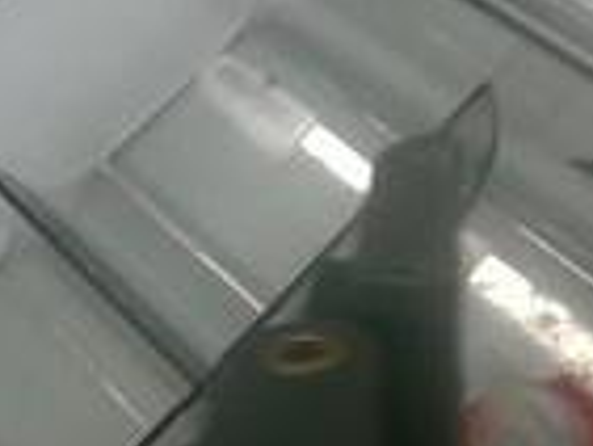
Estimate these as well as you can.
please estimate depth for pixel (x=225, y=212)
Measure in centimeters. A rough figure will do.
17 centimetres
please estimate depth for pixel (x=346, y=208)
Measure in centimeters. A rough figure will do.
16 centimetres
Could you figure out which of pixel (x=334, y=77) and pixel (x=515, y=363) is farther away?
pixel (x=334, y=77)
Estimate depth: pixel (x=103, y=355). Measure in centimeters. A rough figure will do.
16 centimetres
